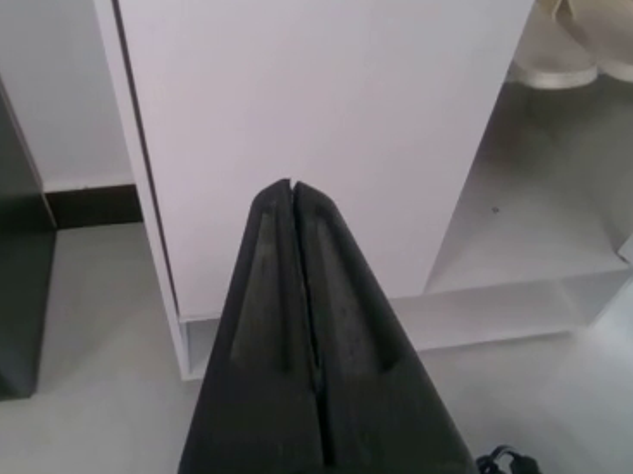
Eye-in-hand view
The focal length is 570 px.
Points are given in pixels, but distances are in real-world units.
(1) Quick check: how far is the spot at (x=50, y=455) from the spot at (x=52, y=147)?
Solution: approximately 0.281 metres
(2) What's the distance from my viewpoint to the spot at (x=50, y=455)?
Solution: approximately 0.438 metres
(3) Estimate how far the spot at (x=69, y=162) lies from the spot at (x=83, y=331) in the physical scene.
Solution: approximately 0.168 metres
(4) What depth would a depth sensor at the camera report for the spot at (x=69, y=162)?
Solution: approximately 0.534 metres
